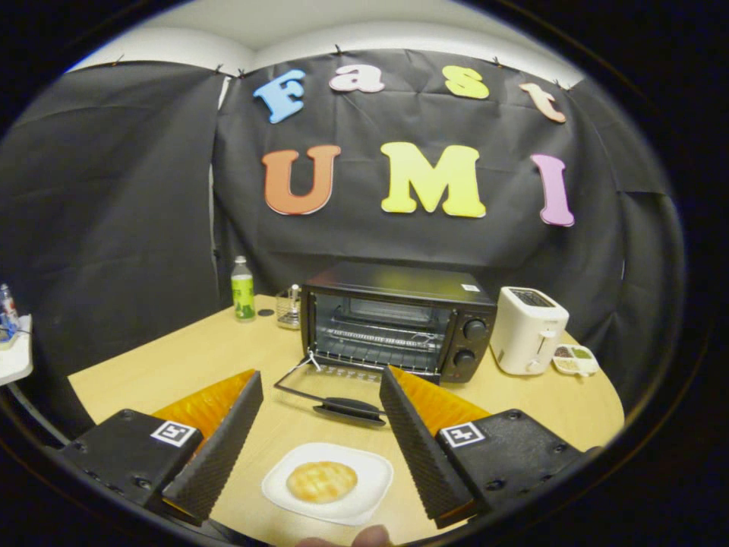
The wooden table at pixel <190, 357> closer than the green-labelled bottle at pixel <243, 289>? Yes.
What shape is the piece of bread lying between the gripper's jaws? A flattened oval
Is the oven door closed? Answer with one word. No
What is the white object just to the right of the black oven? It is a white pop-up toaster.
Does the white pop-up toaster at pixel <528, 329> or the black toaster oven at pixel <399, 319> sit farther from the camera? black toaster oven
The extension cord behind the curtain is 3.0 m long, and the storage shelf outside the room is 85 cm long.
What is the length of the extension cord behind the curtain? 3.0 m
